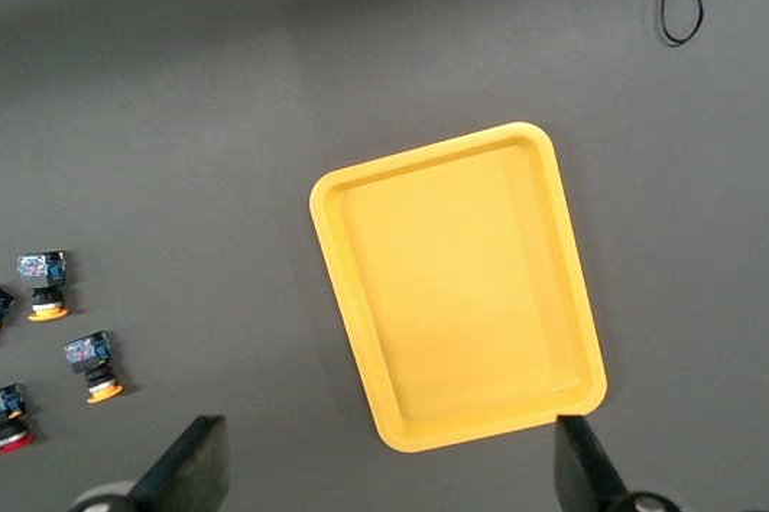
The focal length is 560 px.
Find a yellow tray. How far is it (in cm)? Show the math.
Location: (447, 236)
Edges: (424, 148), (495, 433)
Apparent span = sqrt((495 - 424)^2 + (433 - 148)^2) = 294 px
Physical span: about 33.3 cm
Distance from the camera = focal length * physical span / apparent span = 560 * 33.3 / 294 = 63.4 cm
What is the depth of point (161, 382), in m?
0.689
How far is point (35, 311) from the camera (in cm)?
65.4
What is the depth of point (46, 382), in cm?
70.1
